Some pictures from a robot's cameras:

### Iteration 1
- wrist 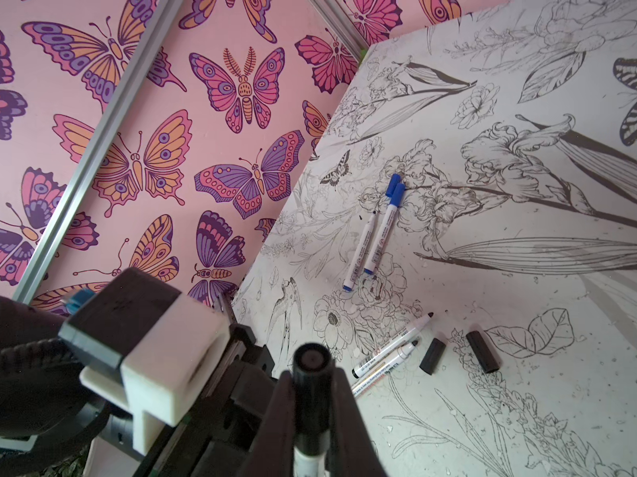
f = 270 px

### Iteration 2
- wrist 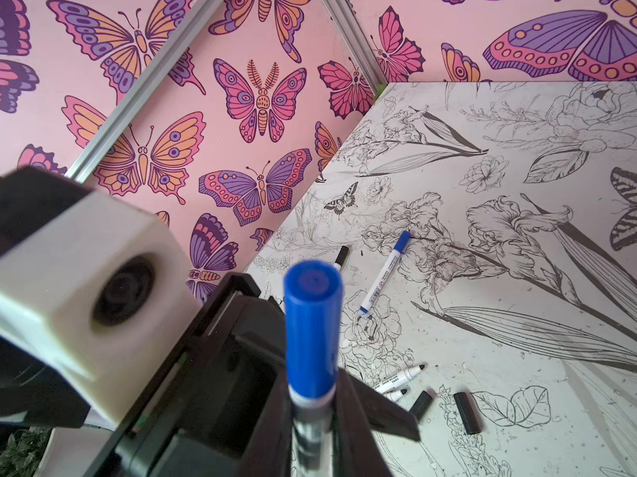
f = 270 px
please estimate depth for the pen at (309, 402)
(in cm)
Roughly 7.3 cm.
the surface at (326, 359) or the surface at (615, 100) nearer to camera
The surface at (326, 359).
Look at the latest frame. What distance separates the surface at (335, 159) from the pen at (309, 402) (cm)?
Roughly 64.0 cm.
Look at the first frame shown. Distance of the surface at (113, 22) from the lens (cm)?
Roughly 47.5 cm.
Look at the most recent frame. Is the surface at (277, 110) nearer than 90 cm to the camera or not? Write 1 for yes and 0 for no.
1
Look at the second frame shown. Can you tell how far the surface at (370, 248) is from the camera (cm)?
Roughly 47.5 cm.
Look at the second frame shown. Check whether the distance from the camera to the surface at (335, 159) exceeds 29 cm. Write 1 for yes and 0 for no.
1
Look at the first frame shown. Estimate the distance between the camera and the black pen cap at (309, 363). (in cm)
Roughly 8.4 cm.
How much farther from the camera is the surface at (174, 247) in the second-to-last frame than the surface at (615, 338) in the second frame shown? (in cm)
40.2 cm.
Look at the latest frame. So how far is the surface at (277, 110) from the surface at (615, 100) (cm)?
Roughly 57.3 cm.
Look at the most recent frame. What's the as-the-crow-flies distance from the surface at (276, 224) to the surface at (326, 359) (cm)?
Roughly 71.8 cm.
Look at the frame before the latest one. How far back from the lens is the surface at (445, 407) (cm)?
Roughly 27.6 cm.
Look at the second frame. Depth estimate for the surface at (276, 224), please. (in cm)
Roughly 76.7 cm.
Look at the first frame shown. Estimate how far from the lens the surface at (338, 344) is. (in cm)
Roughly 40.0 cm.
